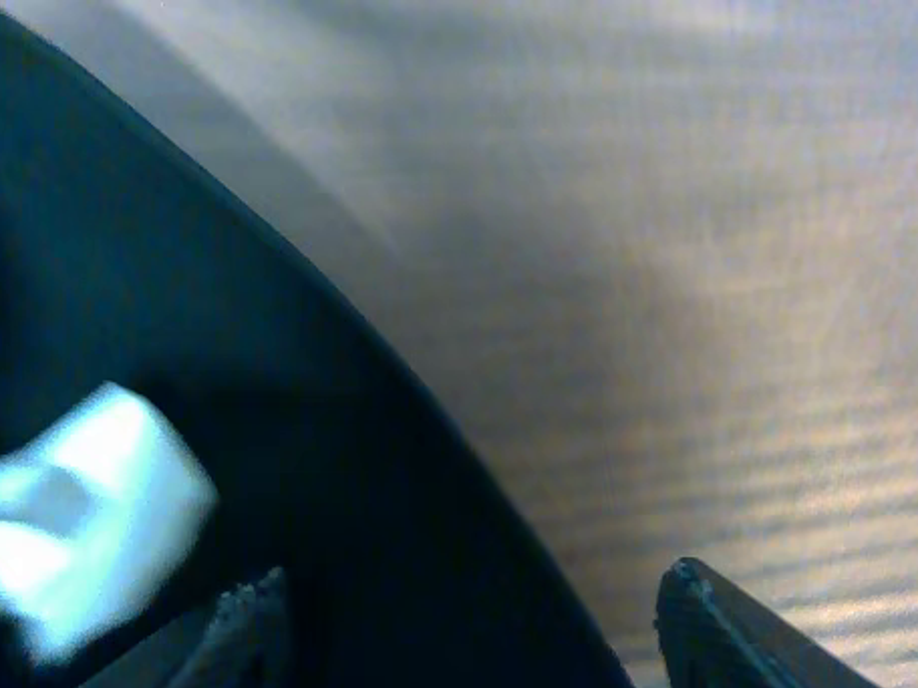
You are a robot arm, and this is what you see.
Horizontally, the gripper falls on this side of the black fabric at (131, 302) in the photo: right
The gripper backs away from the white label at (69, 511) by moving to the right.
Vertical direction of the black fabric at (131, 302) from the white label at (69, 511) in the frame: up
